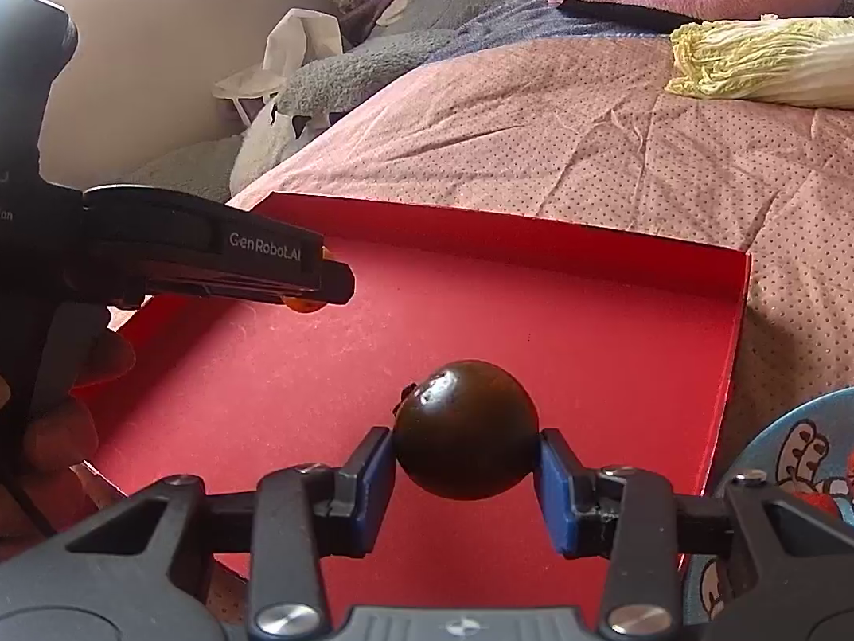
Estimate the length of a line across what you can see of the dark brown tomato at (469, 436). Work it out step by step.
Actual size ≈ 3.2 cm
Opposite edges: (428, 377), (506, 489)
Size in pixels = √((506 − 428)² + (489 − 377)²) = 136 px
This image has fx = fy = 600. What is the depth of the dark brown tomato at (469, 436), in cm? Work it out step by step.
Distance from the camera = focal length × actual size / size in pixels = 600 × 3.2 / 136 = 14.1 cm
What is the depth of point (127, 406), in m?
0.323
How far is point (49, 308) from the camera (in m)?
0.144
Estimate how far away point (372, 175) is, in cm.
47.5
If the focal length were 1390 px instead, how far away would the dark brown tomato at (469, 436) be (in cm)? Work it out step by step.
Distance from the camera = focal length × actual size / size in pixels = 1390 × 3.2 / 136 = 32.7 cm
